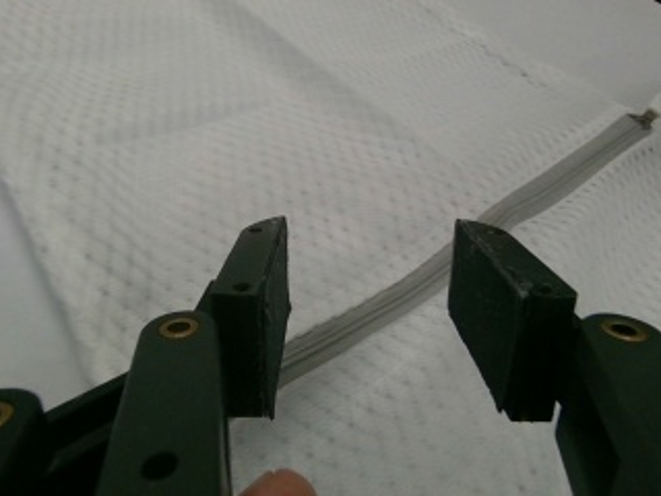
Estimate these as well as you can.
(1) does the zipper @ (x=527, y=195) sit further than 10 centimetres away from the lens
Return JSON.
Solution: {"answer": true}
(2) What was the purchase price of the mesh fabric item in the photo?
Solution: The photo cannot tell.
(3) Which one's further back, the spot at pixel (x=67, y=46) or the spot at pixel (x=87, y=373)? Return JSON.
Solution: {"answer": "spot at pixel (x=67, y=46)"}
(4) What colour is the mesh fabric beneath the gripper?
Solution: White.
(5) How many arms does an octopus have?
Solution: An octopus has eight arms.
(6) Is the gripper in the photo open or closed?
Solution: It is open.
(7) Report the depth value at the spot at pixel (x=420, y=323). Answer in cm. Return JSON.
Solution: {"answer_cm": 16.7}
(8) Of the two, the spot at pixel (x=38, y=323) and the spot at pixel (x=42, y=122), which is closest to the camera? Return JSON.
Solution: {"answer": "spot at pixel (x=38, y=323)"}
